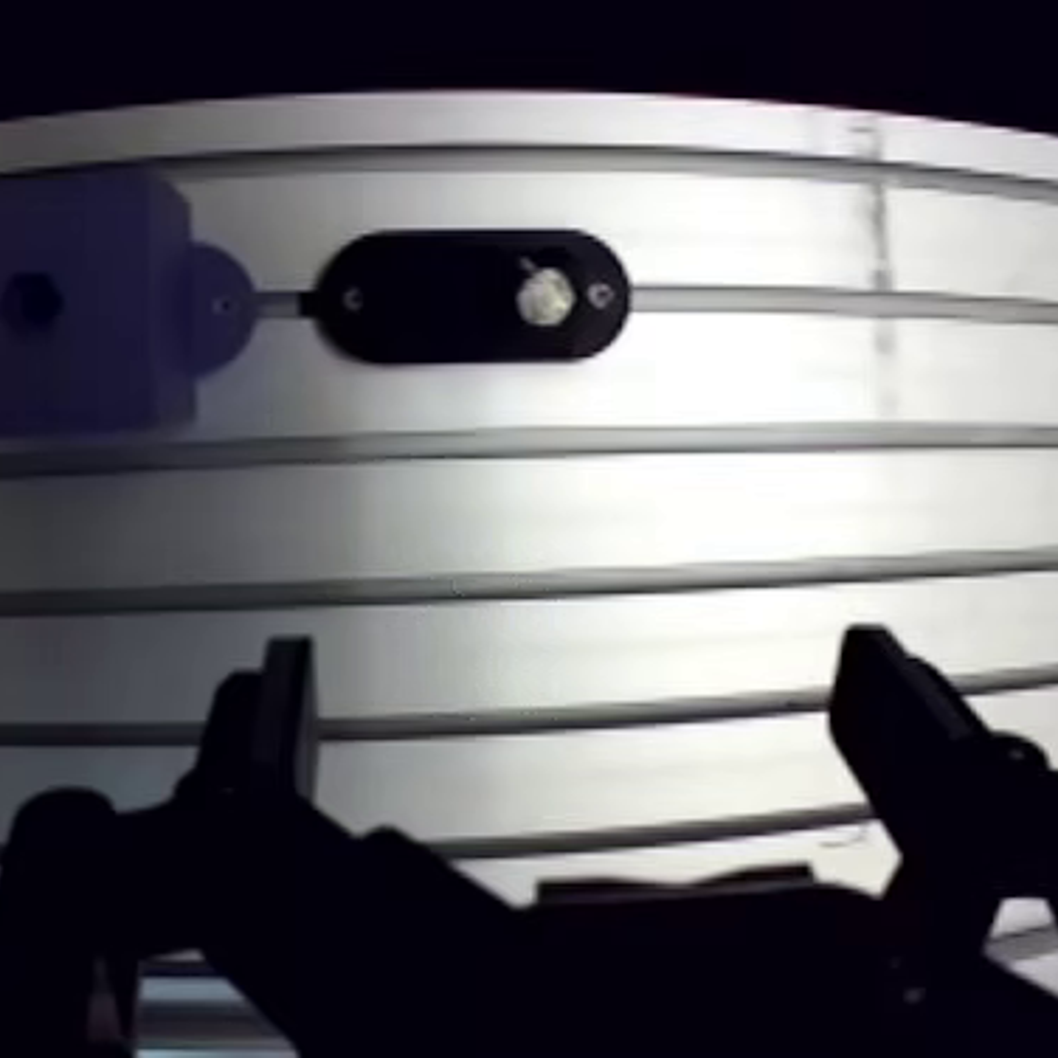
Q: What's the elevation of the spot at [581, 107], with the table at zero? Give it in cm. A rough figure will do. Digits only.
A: 0
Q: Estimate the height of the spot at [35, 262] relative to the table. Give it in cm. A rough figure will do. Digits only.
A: 7
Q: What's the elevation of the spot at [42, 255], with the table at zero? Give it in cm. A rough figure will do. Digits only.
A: 7
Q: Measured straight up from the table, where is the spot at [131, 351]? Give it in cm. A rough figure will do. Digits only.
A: 7
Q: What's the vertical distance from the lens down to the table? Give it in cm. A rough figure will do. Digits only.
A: 37
